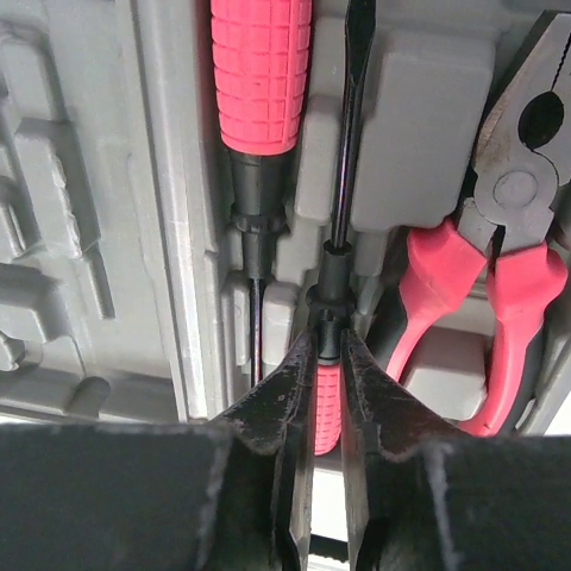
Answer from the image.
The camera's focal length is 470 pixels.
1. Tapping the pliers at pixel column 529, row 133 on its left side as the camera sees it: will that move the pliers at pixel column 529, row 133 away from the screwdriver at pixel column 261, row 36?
Yes.
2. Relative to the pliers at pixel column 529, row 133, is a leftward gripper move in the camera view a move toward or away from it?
Away from.
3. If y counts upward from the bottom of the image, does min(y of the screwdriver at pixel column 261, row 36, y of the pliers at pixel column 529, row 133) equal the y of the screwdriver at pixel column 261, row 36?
No.
